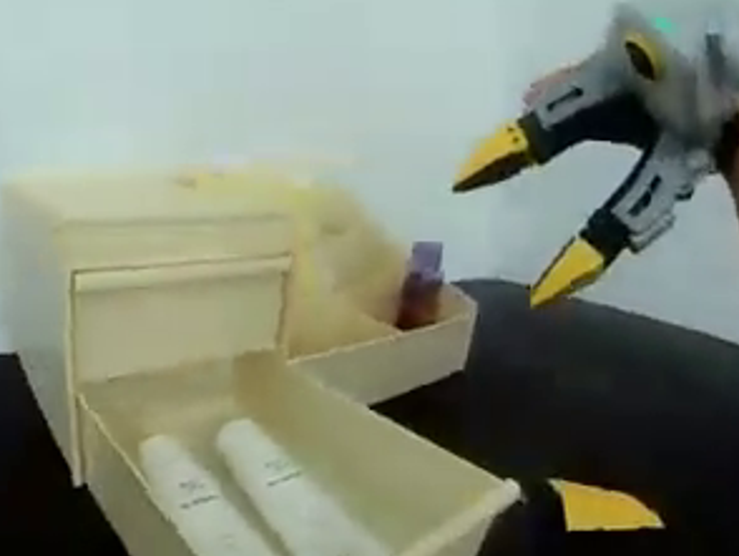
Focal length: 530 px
<question>Compared with the surface at (624, 278), is the surface at (8, 66) closer to the camera? Answer yes or no.</question>
<answer>yes</answer>
<question>Judging by depth only, is the surface at (59, 69) nearer to the viewer than the surface at (192, 252)? Answer yes or no.</question>
<answer>no</answer>
<question>If you measured from the camera, how much farther would the surface at (295, 74) be than the surface at (149, 220)? Tell me briefly.</question>
<answer>Around 0.29 m deeper.</answer>
<question>Depth reading at the surface at (501, 441)? Answer in a sentence.</question>
<answer>I'd estimate 0.36 m.</answer>
<question>How far are the surface at (192, 252) and the surface at (149, 220) from each other? Tell me briefly.</question>
<answer>Roughly 0.03 m in a straight line.</answer>
<question>How far is the surface at (295, 74) from the surface at (8, 66)? Tell me briefly.</question>
<answer>Close to 0.29 m.</answer>
<question>Estimate the distance that separates the surface at (59, 69) and the surface at (501, 441). Answer in a sentence.</question>
<answer>That's roughly 0.44 m.</answer>
